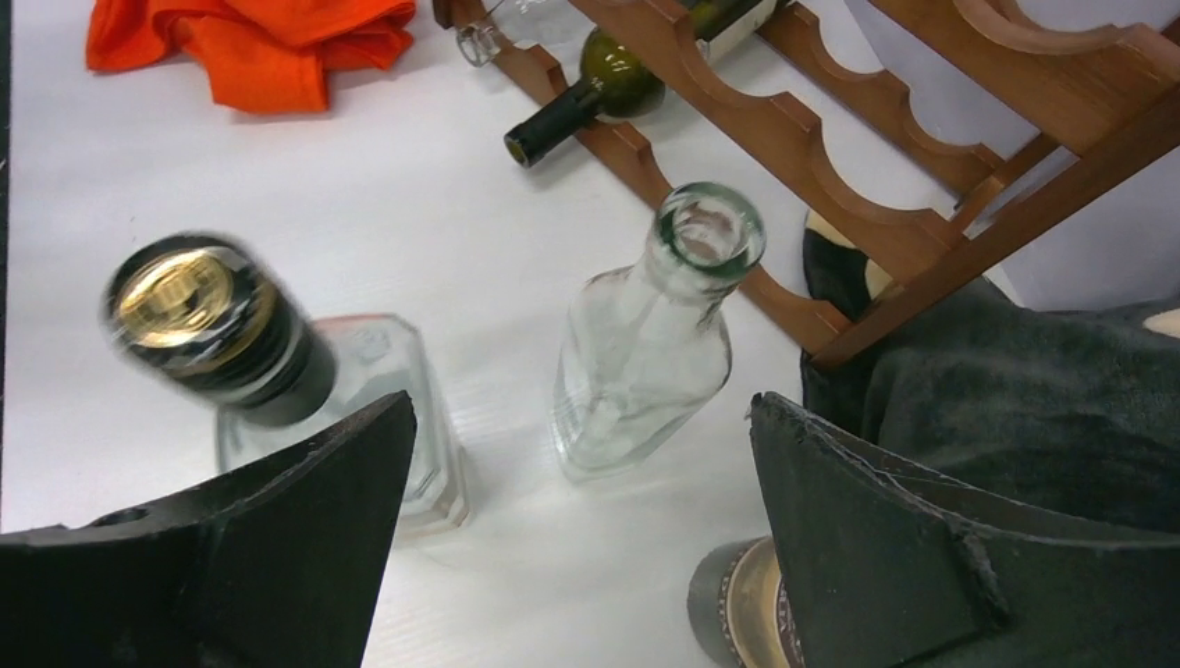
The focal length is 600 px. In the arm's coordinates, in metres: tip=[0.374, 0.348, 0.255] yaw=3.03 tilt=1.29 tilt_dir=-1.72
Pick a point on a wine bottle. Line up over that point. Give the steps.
Wine bottle: at (617, 91)
Where the gripper would land: (533, 516)
Gap right in the picture ≈ 0.049 m
Gap up in the picture ≈ 0.293 m
Picture right, in the arm's axes = (cos(yaw), sin(yaw)) = (cos(3.03), sin(3.03)) = (-0.994, 0.111)
Picture up, in the arm's axes = (-sin(yaw), cos(yaw)) = (-0.111, -0.994)
Move = gap right × picture right + gap up × picture up = 0.049 × (-0.994, 0.111) + 0.293 × (-0.111, -0.994) = (-0.081, -0.286) m
New position = tip + move = (0.374, 0.348) + (-0.081, -0.286) = (0.293, 0.062) m
Distance to move = √((-0.081)² + (-0.286)²) = 0.297 m
Lined up before moving (within 0.02 m)? 0.297 ≥ 0.02, so no
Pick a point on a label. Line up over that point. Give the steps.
Label: at (739, 35)
Where the gripper would land: (533, 516)
Gap right in the picture ≈ 0.148 m
Gap up in the picture ≈ 0.361 m
Picture right, in the arm's axes = (cos(yaw), sin(yaw)) = (cos(3.03), sin(3.03)) = (-0.994, 0.111)
Picture up, in the arm's axes = (-sin(yaw), cos(yaw)) = (-0.111, -0.994)
Move = gap right × picture right + gap up × picture up = 0.148 × (-0.994, 0.111) + 0.361 × (-0.111, -0.994) = (-0.187, -0.342) m
New position = tip + move = (0.374, 0.348) + (-0.187, -0.342) = (0.187, 0.006) m
Distance to move = √((-0.187)² + (-0.342)²) = 0.390 m
Lined up before moving (within 0.02 m)? 0.390 ≥ 0.02, so no
